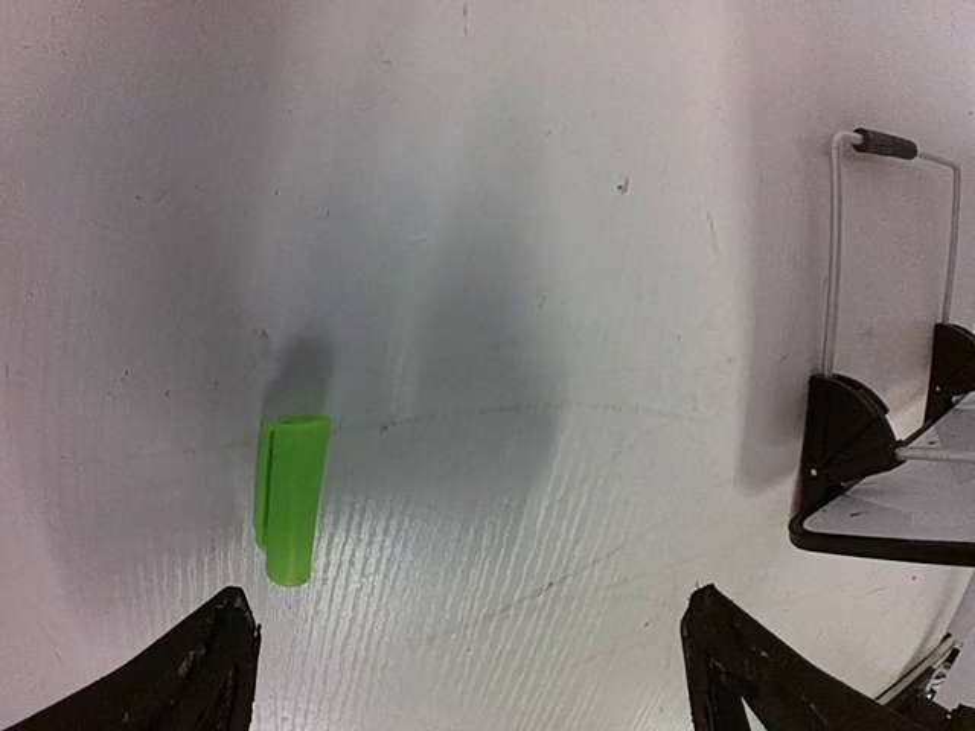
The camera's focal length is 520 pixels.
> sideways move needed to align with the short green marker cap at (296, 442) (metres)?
Left by 0.040 m.
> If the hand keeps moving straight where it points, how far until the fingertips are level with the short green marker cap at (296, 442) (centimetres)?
About 2.7 cm.
